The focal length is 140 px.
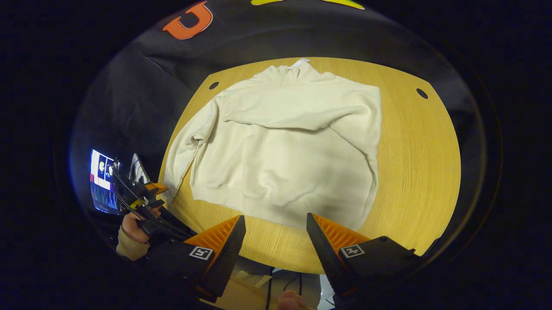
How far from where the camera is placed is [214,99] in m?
0.428

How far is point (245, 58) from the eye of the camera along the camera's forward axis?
0.458 m

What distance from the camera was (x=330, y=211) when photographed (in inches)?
9.14

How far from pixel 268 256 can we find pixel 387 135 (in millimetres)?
421

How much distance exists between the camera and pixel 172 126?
79.6 cm

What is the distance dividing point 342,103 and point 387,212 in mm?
299

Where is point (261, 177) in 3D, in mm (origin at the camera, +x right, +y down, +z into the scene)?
(-32, 46, 291)

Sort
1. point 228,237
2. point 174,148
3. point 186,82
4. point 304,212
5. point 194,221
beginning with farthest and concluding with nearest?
point 186,82
point 174,148
point 194,221
point 304,212
point 228,237

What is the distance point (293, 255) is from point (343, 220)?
0.136m

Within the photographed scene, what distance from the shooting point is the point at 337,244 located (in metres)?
0.077

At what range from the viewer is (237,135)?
35.1 cm

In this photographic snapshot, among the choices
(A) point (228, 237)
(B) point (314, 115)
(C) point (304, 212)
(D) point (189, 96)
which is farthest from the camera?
(D) point (189, 96)

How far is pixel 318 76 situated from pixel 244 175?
1.242ft

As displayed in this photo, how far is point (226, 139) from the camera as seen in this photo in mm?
358

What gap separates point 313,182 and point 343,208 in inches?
3.26

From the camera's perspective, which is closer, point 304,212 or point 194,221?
point 304,212

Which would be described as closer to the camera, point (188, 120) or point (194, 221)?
point (194, 221)

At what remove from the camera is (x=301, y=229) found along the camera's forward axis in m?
0.244

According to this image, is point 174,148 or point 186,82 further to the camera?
point 186,82

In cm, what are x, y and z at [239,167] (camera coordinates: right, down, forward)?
(-8.7, 2.4, 30.8)

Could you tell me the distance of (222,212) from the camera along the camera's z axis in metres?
0.305

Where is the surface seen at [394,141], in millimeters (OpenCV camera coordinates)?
(276, -47, 234)

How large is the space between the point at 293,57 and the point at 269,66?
114 millimetres
